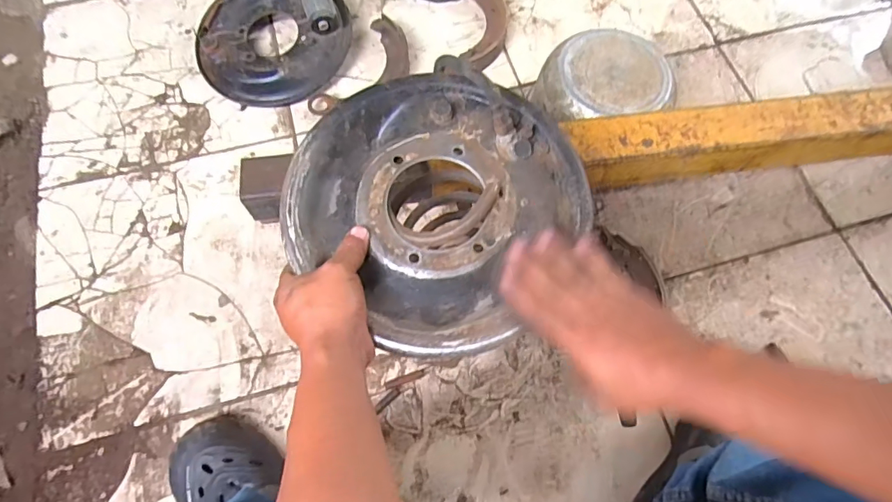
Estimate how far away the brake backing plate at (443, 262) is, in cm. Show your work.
Opposite edges: (279, 215), (594, 215)
Physical span ≈ 28.4 cm
Span in the image = 594 − 279 = 315 px
Focal length ≈ 490 px
Depth = focal length × physical span / span in the image = 490 × 28.4 / 315 = 44.2 cm
